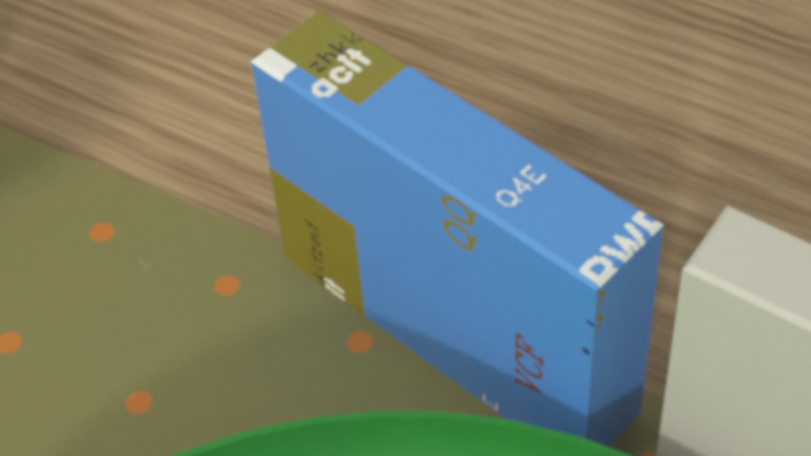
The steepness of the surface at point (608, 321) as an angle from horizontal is 90 degrees.
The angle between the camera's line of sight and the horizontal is 51 degrees.
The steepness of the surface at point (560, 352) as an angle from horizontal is 90 degrees.
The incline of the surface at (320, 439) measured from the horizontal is 79 degrees.
